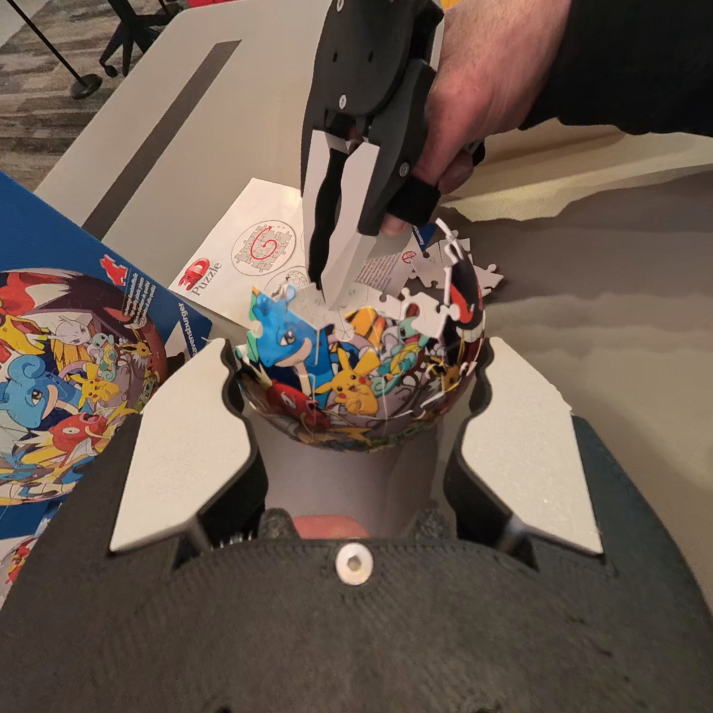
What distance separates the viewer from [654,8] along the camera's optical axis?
0.432 feet

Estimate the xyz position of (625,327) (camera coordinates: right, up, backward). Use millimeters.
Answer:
(170, 18, -189)

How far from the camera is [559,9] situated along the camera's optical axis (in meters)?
0.138

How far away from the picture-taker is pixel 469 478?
66 millimetres

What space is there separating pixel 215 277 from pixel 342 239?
0.161m

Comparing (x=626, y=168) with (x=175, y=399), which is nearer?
(x=175, y=399)

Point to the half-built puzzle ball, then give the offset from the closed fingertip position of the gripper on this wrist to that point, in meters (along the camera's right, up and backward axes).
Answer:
(362, 370), offset (0.002, -0.014, 0.052)

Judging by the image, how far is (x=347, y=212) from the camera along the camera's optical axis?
0.168 metres

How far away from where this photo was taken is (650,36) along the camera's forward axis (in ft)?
0.449

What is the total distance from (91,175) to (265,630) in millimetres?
557

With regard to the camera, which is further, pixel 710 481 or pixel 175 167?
pixel 175 167

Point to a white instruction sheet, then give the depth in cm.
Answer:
[247,247], 28.4 cm

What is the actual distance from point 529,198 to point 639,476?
0.674ft

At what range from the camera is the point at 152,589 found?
0.049m

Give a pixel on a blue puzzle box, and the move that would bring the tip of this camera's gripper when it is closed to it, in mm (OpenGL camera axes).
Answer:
(77,366), offset (-152, -16, -20)

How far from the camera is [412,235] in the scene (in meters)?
0.245

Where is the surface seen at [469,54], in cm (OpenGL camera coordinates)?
(5.3, 14.2, -14.1)

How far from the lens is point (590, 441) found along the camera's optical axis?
75 millimetres

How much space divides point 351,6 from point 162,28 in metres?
3.210

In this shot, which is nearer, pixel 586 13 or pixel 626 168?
pixel 586 13
